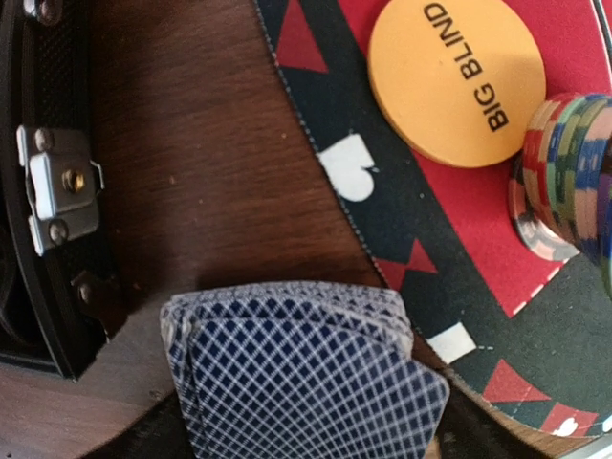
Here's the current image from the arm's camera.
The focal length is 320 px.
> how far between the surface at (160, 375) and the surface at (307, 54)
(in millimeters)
105 millimetres
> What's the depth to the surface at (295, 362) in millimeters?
63 millimetres
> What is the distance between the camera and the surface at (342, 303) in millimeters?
67 millimetres
